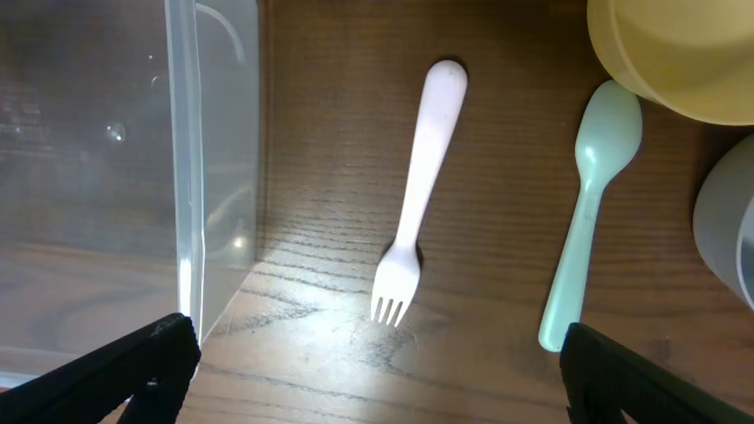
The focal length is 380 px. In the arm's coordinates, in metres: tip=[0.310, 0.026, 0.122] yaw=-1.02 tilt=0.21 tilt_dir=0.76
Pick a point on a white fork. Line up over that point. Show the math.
White fork: pixel (396, 278)
Going straight down, the gripper lands at: (384, 220)
Gap right in the image ~ 0.007 m
Gap up in the image ~ -0.034 m
Image right, in the arm's axes = (cos(yaw), sin(yaw)) = (cos(-1.02), sin(-1.02)) = (0.523, -0.852)
Image up, in the arm's axes = (-sin(yaw), cos(yaw)) = (0.852, 0.523)
Move = gap right * image right + gap up * image up = 0.007 * (0.523, -0.852) + (-0.034) * (0.852, 0.523) = (-0.025, -0.024) m
Target = tip + move = (0.310, 0.026) + (-0.025, -0.024) = (0.285, 0.002) m
Distance to move = sqrt((-0.025)**2 + (-0.024)**2) = 0.035 m
Lined up already (within 0.02 m)? 0.035 >= 0.02, so no
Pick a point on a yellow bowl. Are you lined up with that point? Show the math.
Yellow bowl: pixel (674, 45)
Going straight down, the gripper lands at: (384, 220)
Gap right in the image ~ 0.146 m
Gap up in the image ~ 0.095 m
Image right, in the arm's axes = (cos(yaw), sin(yaw)) = (cos(-1.02), sin(-1.02)) = (0.523, -0.852)
Image up, in the arm's axes = (-sin(yaw), cos(yaw)) = (0.852, 0.523)
Move = gap right * image right + gap up * image up = 0.146 * (0.523, -0.852) + 0.095 * (0.852, 0.523) = (0.157, -0.075) m
Target = tip + move = (0.310, 0.026) + (0.157, -0.075) = (0.467, -0.049) m
Distance to move = sqrt(0.157**2 + (-0.075)**2) = 0.174 m
Lined up (within 0.02 m)? 0.174 >= 0.02, so no
